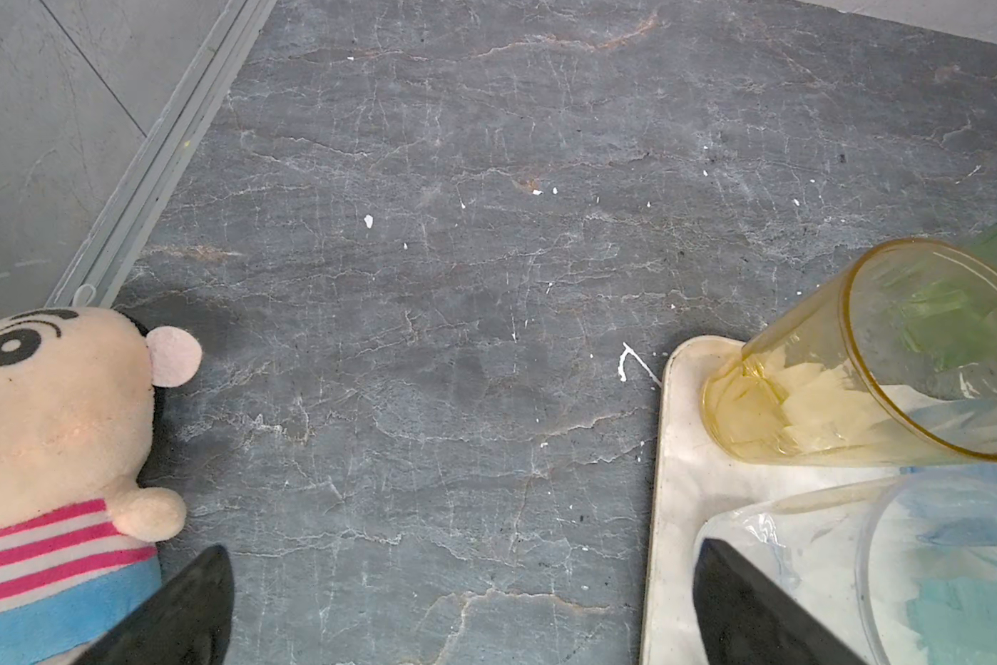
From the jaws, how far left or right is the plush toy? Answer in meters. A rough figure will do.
0.20 to the left

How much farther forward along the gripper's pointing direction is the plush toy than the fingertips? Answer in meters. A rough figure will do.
0.10

